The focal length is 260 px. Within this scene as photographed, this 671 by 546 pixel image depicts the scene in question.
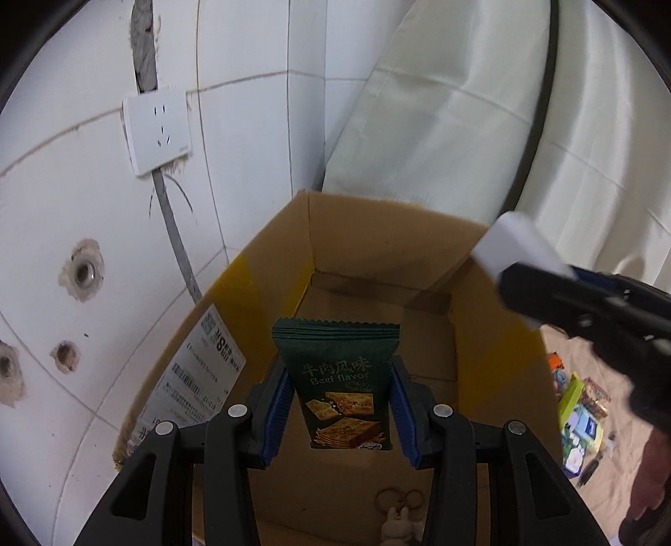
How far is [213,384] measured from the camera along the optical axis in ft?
0.56

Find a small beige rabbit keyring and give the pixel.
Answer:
(398,521)

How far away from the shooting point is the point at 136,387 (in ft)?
0.72

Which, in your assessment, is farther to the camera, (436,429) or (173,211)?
(173,211)

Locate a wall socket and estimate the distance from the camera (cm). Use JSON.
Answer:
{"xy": [157, 134], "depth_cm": 17.7}

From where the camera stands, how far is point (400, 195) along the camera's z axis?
0.28 meters

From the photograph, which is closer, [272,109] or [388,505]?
[388,505]

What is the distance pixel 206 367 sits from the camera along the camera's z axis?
0.16 metres

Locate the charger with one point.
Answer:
[509,248]

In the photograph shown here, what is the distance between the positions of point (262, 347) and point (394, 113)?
10.71 inches

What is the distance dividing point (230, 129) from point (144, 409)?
29.4 cm

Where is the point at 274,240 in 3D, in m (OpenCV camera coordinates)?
(-0.066, -0.053, 0.248)

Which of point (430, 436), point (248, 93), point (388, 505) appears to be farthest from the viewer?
point (248, 93)

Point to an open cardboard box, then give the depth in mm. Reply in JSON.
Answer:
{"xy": [369, 235], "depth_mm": 314}

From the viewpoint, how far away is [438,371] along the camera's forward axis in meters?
0.29

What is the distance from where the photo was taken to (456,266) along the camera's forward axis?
0.31 m

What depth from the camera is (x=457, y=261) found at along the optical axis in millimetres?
307

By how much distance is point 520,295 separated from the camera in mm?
91

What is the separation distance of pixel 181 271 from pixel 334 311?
0.22m

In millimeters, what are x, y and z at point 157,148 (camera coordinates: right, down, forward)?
(-190, -150, 185)

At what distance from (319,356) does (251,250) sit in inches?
5.78

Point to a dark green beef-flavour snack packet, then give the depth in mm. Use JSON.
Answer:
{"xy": [342, 384], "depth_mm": 103}
